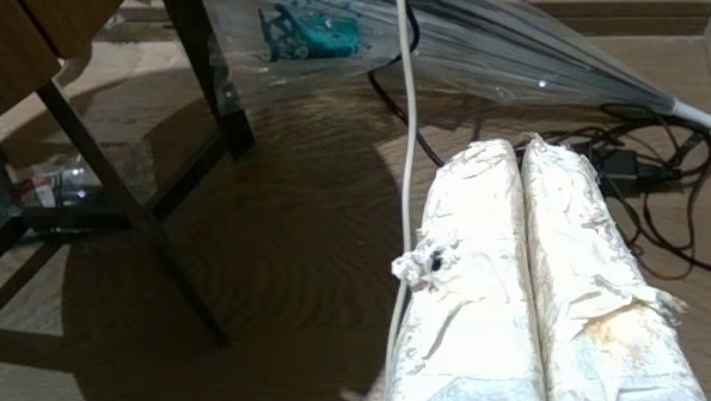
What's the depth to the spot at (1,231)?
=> 78 centimeters
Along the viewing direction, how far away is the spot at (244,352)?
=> 76 centimeters
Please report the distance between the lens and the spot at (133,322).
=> 79 centimeters
